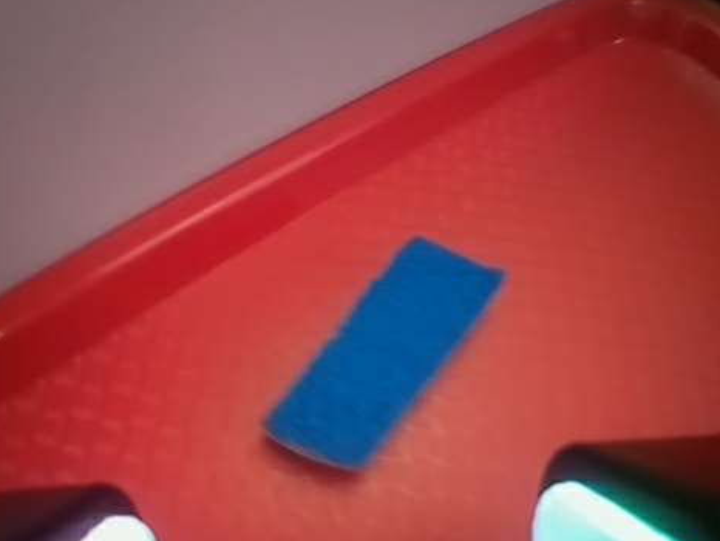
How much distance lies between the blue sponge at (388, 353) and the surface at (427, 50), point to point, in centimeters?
11.2 centimeters
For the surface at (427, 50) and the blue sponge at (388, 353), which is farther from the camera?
The surface at (427, 50)
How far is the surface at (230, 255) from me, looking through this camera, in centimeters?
16.1 centimeters
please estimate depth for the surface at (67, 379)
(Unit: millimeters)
138 millimeters
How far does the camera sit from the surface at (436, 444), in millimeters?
141 millimeters
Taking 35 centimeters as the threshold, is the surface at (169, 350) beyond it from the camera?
No
